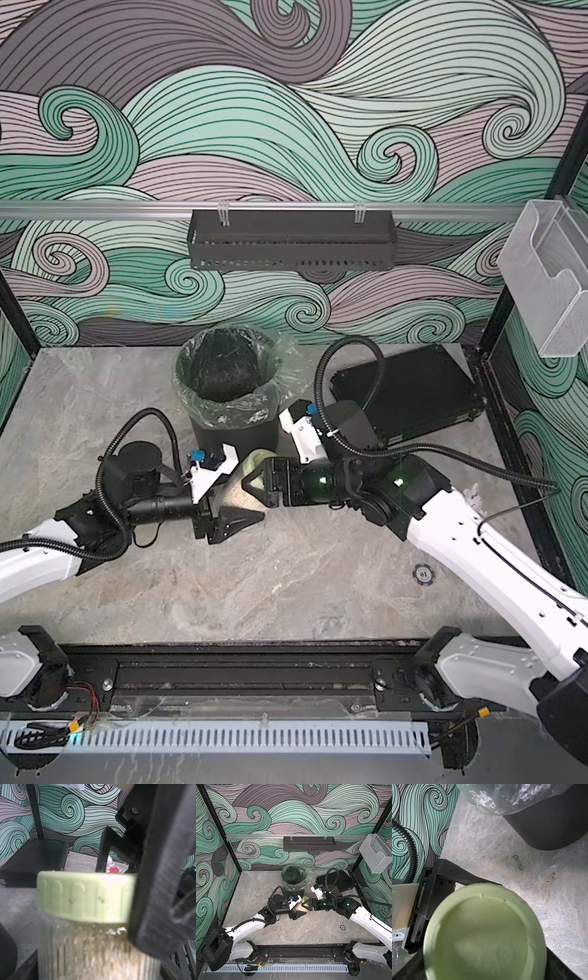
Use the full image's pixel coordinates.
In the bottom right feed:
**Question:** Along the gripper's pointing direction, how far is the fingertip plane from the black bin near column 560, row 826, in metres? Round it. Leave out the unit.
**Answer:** 0.16

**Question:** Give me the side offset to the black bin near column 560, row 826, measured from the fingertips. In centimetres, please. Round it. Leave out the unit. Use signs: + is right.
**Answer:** 14

